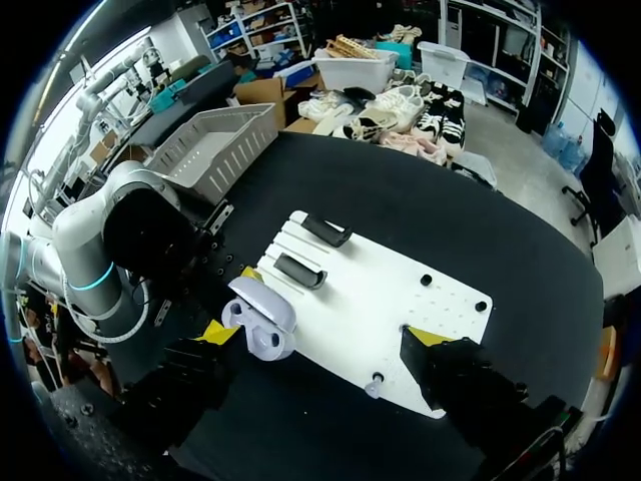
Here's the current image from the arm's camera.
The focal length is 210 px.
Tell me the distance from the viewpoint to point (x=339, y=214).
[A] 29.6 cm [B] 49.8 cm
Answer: [A] 29.6 cm
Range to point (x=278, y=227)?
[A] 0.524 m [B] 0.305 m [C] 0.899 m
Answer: [B] 0.305 m
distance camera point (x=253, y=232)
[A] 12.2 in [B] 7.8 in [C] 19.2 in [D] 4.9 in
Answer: [A] 12.2 in
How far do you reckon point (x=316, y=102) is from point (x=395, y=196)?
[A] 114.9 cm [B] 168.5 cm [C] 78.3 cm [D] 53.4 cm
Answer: [C] 78.3 cm
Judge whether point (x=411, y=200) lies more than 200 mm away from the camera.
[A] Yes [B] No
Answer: [A] Yes
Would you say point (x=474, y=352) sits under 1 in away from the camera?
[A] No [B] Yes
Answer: [A] No
